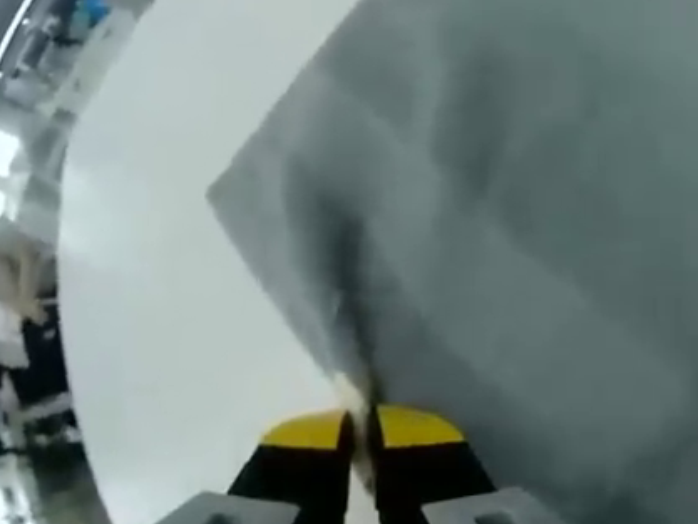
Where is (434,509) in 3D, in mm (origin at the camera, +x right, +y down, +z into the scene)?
(17, 50, 58)

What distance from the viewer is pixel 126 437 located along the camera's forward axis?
0.185 m

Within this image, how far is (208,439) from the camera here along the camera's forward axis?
0.157 meters

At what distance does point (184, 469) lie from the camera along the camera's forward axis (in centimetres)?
15.3

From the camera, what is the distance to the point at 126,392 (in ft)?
0.679

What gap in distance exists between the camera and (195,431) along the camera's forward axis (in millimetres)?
164

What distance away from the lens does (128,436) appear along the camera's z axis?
185 mm

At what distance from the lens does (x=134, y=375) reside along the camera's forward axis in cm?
21.0

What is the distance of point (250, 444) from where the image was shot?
0.478 ft

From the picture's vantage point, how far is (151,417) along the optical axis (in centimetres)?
18.3
